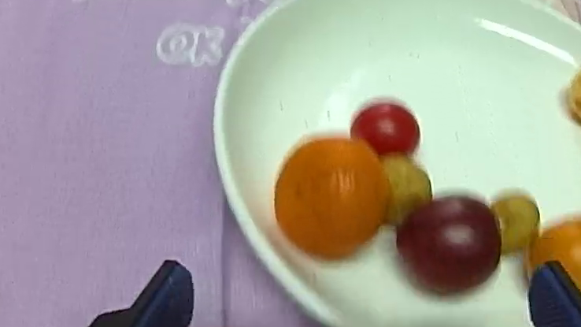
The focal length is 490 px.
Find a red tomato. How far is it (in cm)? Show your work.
Position in the image: (387, 126)
Edges: (351, 128), (419, 128)
Apparent size = 419 - 351 = 68 px
Actual size ~ 2.9 cm
Depth = focal length * actual size / apparent size = 490 * 2.9 / 68 = 20.9 cm
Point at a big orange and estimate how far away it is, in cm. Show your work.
Position in the image: (330, 186)
Edges: (331, 137), (331, 258)
Apparent size = 258 - 137 = 121 px
Actual size ~ 4.4 cm
Depth = focal length * actual size / apparent size = 490 * 4.4 / 121 = 17.8 cm
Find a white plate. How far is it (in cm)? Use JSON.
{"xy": [483, 61], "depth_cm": 28.6}
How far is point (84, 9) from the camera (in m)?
0.26
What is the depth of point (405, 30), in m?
0.28
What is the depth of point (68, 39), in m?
0.24
